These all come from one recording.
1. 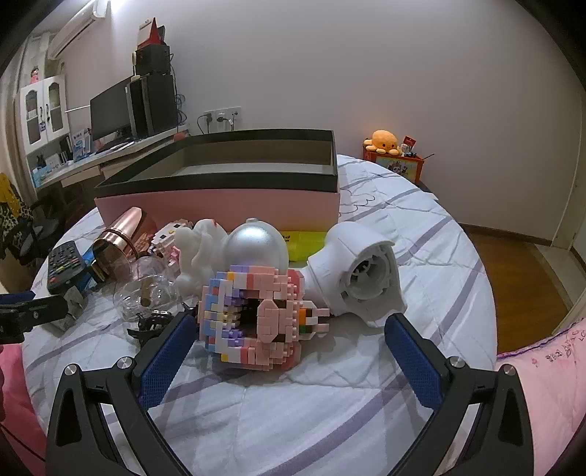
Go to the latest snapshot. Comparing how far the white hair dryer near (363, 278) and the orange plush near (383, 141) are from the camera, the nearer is the white hair dryer.
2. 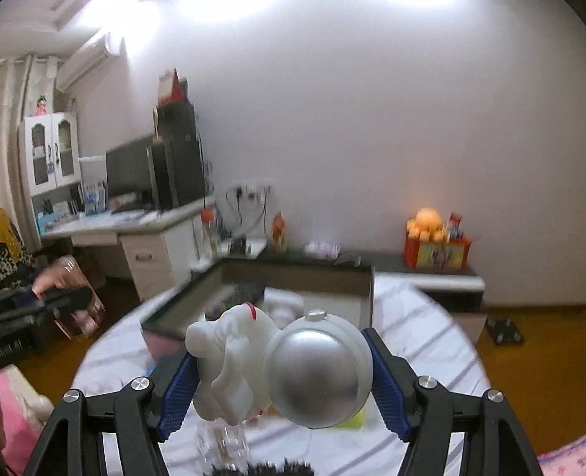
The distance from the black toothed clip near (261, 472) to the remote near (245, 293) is twenty-seven centimetres.
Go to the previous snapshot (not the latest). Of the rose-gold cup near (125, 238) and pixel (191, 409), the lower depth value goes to pixel (191, 409).
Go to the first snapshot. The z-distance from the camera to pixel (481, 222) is one hundred thirty-five centimetres.
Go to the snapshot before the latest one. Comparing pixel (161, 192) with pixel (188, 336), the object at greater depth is pixel (161, 192).
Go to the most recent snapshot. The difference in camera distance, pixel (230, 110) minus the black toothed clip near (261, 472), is one hundred seventeen centimetres.
